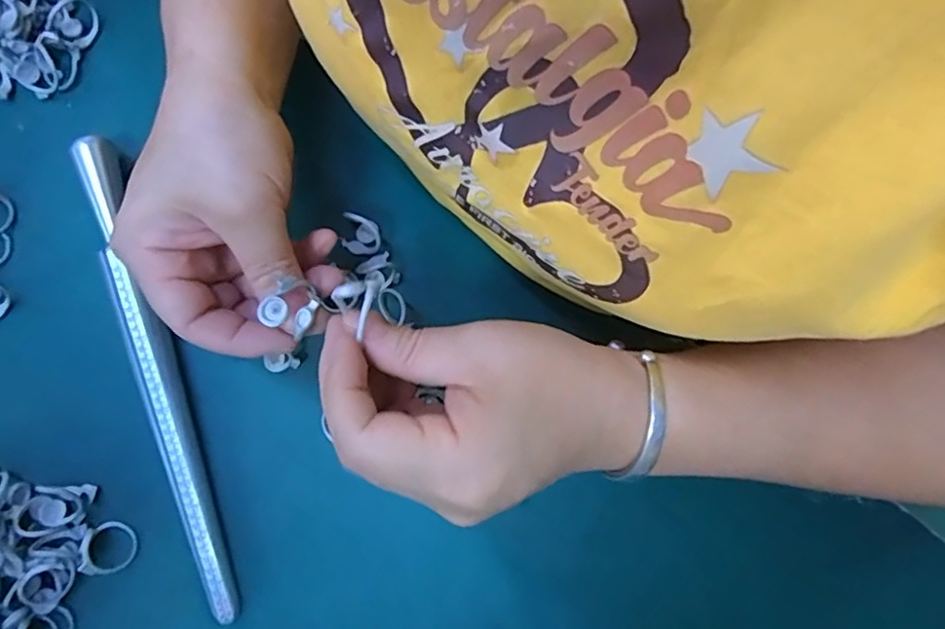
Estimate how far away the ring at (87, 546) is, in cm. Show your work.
Opposite edges: (79, 548), (139, 548)
Physical span ≈ 2.8 cm
Span in pixels = 139 − 79 = 60 px
Focal length ≈ 590 px
Depth = focal length × physical span / span in pixels = 590 × 2.8 / 60 = 27.5 cm
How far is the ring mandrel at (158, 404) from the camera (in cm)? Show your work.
Opposite edges: (87, 134), (231, 622)
Physical span ≈ 24.6 cm
Span in pixels = √((231 − 87)² + (622 − 134)²) = 509 px
Depth = focal length × physical span / span in pixels = 590 × 24.6 / 509 = 28.5 cm
